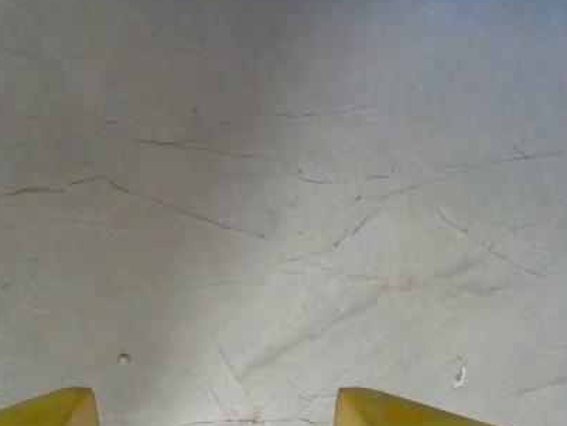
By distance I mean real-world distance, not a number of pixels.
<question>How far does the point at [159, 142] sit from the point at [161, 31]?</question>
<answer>3.5 cm</answer>
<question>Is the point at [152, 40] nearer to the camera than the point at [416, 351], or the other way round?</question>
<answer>The point at [152, 40]</answer>
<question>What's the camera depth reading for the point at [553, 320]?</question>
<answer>25.1 cm</answer>
